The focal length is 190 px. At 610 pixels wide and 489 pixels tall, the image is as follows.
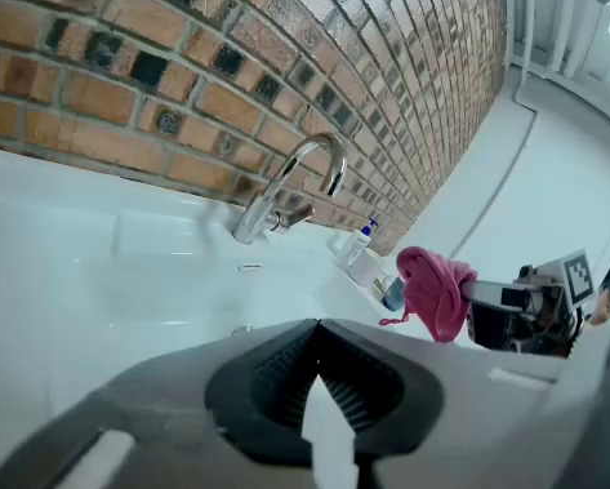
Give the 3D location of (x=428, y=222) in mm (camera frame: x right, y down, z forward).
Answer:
(863, -136, 1212)

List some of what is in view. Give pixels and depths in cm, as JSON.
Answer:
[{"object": "chrome faucet", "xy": [253, 219], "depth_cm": 37.2}, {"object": "pink cloth", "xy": [433, 292], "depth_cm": 20.7}]

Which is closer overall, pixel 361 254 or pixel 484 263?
pixel 361 254

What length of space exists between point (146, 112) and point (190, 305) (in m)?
0.285

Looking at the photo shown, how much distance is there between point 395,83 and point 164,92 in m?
0.543

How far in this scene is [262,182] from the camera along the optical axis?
422 mm

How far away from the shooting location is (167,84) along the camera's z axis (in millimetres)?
185

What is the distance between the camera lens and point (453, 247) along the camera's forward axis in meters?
1.139

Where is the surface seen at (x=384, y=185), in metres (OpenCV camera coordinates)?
(0.330, -0.240, 0.738)

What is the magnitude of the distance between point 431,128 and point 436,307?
823 millimetres

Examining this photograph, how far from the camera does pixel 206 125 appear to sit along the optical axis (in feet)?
0.879

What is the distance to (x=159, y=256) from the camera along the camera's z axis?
0.248 metres

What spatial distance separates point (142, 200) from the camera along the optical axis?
25.5 cm

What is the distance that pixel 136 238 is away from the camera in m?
0.231

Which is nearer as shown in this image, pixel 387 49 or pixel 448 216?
pixel 387 49

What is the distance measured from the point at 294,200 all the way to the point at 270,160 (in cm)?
15.7

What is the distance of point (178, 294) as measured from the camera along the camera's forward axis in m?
0.245

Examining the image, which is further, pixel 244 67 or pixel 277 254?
pixel 277 254
